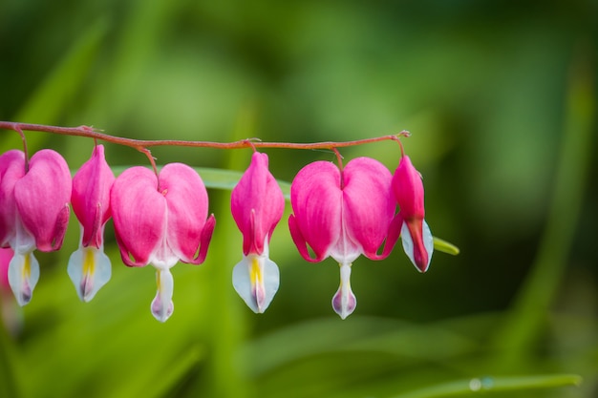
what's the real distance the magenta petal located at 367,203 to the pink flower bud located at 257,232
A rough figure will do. 2 cm
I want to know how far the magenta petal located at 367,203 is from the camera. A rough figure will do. 23 cm
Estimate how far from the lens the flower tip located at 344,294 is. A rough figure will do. 22 cm
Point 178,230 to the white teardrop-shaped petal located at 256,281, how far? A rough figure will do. 2 cm
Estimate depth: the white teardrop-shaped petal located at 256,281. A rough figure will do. 22 cm
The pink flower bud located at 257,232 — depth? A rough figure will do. 22 cm
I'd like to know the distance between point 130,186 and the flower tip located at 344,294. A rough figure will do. 5 cm
